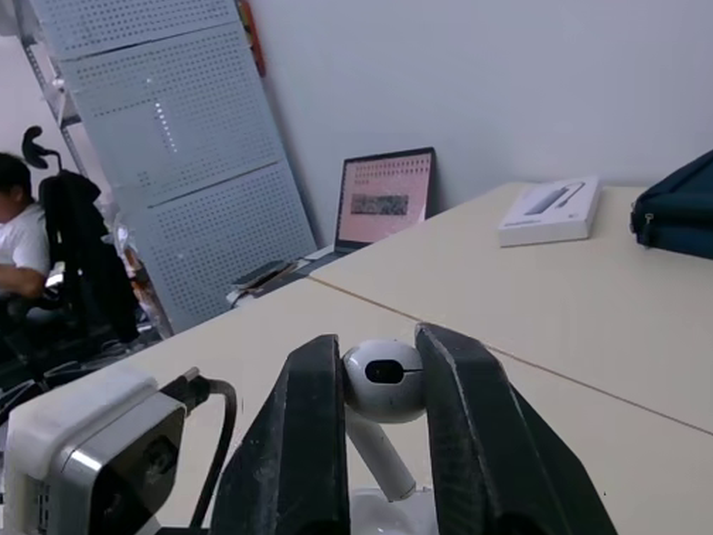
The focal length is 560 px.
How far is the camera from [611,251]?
0.578 metres

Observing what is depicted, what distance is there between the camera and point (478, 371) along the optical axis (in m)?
0.078

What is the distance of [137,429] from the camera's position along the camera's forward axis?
0.500 ft

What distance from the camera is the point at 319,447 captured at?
0.065 m

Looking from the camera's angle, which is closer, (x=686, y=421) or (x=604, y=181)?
(x=686, y=421)

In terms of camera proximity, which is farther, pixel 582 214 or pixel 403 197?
pixel 403 197

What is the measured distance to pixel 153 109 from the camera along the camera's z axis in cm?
138.2

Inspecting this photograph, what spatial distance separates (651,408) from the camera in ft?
1.127

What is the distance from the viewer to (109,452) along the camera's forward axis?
14.1 cm

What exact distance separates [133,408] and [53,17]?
4.565 ft

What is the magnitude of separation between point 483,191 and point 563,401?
0.670 m

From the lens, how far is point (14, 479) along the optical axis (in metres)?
0.138

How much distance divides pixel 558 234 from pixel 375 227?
633 millimetres

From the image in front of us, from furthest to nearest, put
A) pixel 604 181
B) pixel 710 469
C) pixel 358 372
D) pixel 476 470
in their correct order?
pixel 604 181, pixel 710 469, pixel 358 372, pixel 476 470

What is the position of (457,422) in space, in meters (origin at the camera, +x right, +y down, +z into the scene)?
(0.013, 0.020, 0.072)

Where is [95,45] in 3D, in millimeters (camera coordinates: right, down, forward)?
(-615, -521, 1294)

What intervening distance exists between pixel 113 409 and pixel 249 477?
0.108 metres
